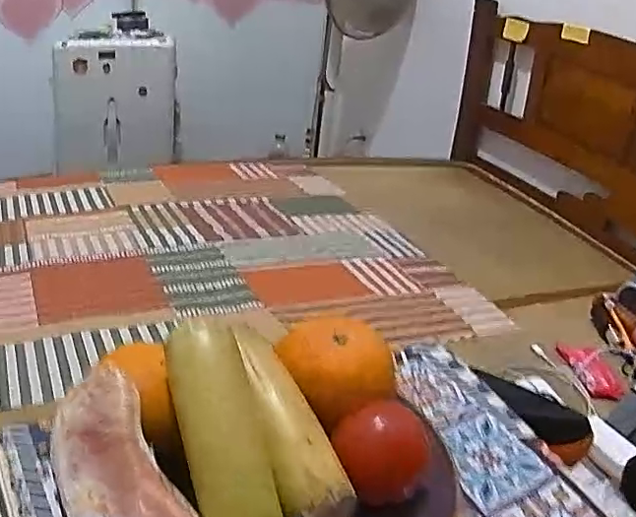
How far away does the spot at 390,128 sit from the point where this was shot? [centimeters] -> The camera is 217.5 cm from the spot at 390,128.
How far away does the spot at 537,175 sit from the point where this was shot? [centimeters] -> The camera is 160.6 cm from the spot at 537,175.
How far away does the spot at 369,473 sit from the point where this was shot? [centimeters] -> The camera is 25.9 cm from the spot at 369,473.
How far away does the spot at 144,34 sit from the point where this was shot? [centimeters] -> The camera is 170.2 cm from the spot at 144,34.
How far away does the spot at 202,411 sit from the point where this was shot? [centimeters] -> The camera is 23.7 cm from the spot at 202,411.
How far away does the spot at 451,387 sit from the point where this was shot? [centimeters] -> The camera is 40.0 cm from the spot at 451,387.
